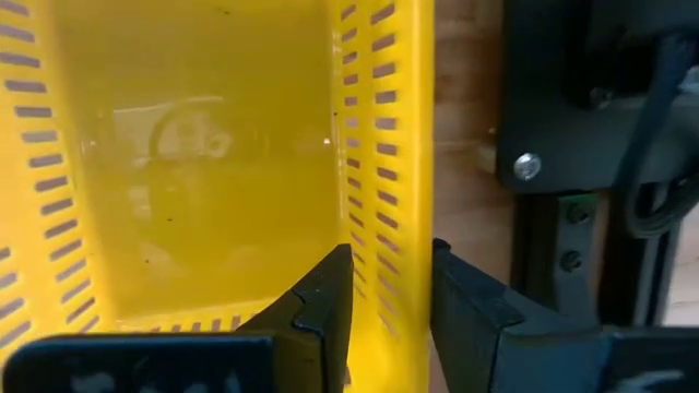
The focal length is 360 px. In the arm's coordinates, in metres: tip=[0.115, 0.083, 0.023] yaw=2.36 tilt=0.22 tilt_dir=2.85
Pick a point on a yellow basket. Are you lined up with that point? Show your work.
Yellow basket: pixel (216, 120)
Where the gripper would land: (390, 257)
Error right in the picture ≈ -0.054 m
Error up in the picture ≈ 0.040 m
Picture right, in the arm's axes = (cos(yaw), sin(yaw)) = (cos(2.36), sin(2.36)) = (-0.710, 0.704)
Picture up, in the arm's axes = (-sin(yaw), cos(yaw)) = (-0.704, -0.710)
Move = error right × picture right + error up × picture up = -0.054 × (-0.710, 0.704) + 0.040 × (-0.704, -0.710) = (0.010, -0.066) m
Goal = tip + move = (0.115, 0.083) + (0.010, -0.066) = (0.125, 0.017) m
Distance to move = √(0.010² + (-0.066)²) = 0.067 m
Lined up (within 0.02 m)? 0.067 ≥ 0.02, so no
